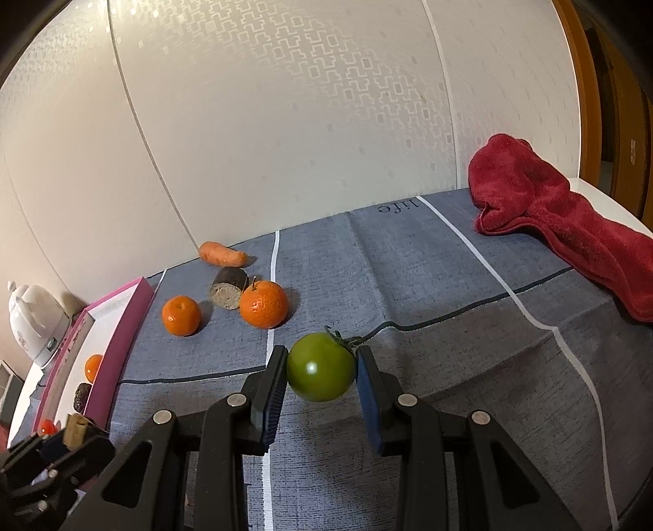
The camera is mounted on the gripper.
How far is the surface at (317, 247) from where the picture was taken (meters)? 0.275 m
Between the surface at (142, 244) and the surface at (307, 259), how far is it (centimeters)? 27.9 cm
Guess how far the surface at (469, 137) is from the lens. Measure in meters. 0.260 m
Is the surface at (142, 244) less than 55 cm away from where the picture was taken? yes
